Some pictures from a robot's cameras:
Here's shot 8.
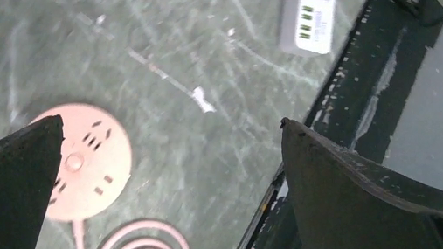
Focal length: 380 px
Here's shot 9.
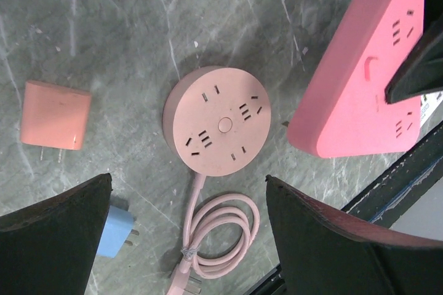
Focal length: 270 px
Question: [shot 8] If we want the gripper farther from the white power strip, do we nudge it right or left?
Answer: left

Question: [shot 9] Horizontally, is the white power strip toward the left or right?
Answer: right

